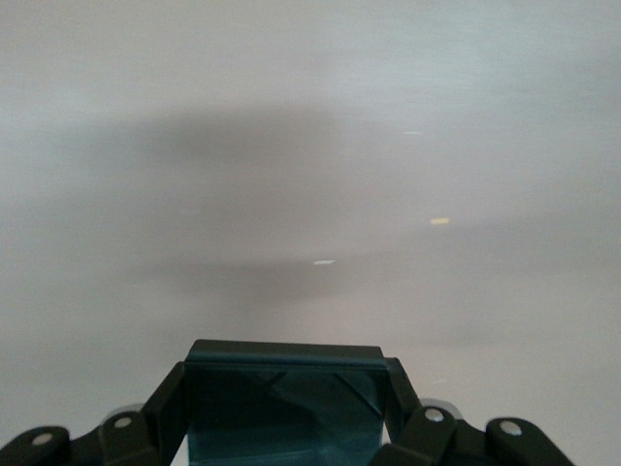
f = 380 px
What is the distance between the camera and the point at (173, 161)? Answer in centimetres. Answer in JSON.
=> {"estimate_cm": 24.4}
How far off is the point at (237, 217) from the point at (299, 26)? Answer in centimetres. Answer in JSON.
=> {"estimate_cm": 12.4}
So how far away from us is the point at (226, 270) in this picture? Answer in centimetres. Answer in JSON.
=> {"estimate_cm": 26.9}
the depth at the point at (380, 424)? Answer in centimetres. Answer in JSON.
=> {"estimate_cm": 13.4}
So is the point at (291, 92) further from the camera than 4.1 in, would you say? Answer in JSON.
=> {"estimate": true}
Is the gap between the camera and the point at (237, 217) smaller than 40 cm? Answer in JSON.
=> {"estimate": true}
